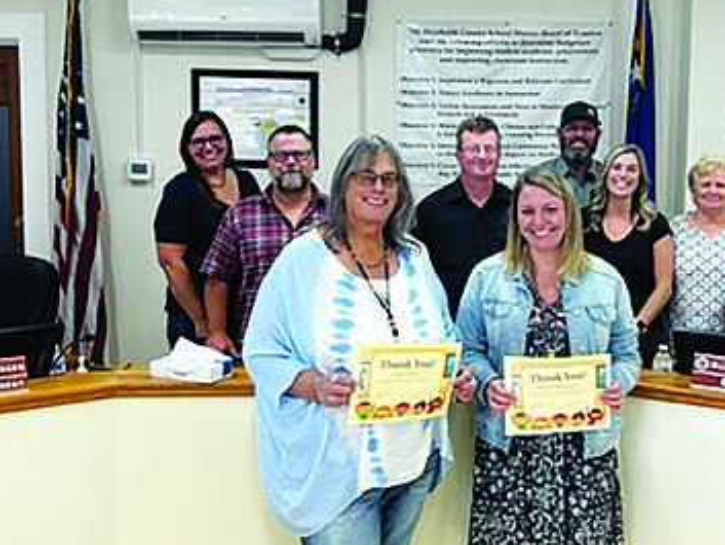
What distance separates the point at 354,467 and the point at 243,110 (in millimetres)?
2735

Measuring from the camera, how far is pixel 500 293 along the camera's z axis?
6.99 feet

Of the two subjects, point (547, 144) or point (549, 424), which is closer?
point (549, 424)

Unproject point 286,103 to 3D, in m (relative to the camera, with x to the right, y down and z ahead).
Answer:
(-0.36, -0.80, 4.43)

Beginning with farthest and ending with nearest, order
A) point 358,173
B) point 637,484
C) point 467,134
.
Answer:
point 467,134, point 637,484, point 358,173

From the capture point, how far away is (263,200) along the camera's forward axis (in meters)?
2.87

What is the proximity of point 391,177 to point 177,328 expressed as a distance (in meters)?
1.82

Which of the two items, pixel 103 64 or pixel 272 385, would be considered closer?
pixel 272 385

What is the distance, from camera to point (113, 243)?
4.57 meters

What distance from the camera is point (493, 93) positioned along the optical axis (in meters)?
4.42

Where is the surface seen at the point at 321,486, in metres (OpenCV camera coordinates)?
(-0.08, 0.45, 2.00)

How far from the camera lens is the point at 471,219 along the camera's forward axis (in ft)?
9.90

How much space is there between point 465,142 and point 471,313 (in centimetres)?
92

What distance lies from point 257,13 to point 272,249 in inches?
72.0

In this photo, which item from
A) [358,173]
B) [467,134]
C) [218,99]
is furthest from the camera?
[218,99]

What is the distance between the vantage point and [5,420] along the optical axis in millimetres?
2298

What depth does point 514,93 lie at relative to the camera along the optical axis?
174 inches

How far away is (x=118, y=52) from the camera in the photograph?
4429mm

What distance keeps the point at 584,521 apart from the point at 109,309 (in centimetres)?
301

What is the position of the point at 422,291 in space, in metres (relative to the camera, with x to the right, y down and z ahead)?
(0.13, 0.04, 2.09)

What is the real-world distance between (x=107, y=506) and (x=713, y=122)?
10.6ft

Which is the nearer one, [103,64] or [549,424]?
[549,424]

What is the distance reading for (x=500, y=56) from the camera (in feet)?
14.5
